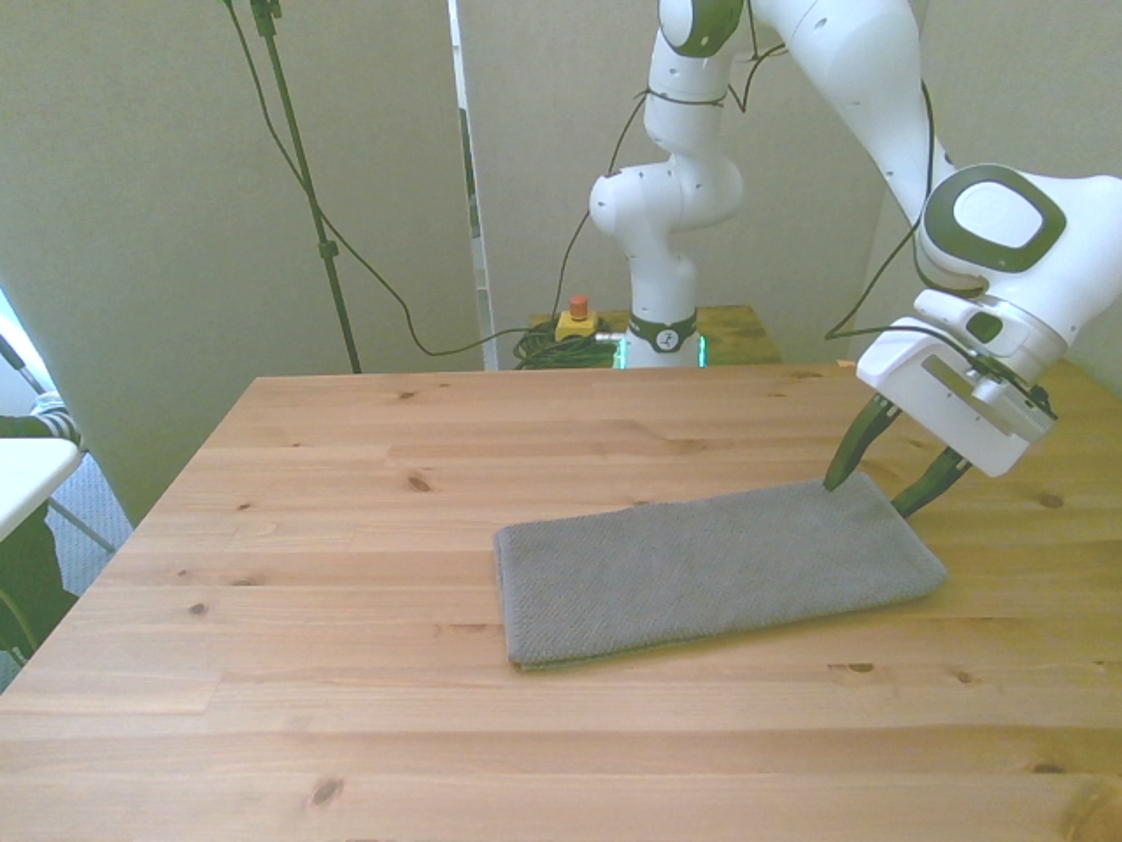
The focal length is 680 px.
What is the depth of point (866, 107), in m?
0.696
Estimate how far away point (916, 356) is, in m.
0.595
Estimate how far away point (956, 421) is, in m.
0.629
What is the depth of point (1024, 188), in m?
0.575
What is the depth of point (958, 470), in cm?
66.1
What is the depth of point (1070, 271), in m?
0.567
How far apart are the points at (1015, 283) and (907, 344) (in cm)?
11.1
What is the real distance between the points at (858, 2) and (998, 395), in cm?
39.0
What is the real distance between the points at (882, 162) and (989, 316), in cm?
25.3
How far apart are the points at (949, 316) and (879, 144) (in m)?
0.258
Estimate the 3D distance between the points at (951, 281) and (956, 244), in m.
0.083
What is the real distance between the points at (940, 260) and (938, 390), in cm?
12.3
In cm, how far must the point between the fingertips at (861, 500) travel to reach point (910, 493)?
5.1
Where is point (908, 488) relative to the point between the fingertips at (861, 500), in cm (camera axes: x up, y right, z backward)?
1.1, 5.1, -0.9
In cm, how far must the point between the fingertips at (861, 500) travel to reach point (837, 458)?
5.5
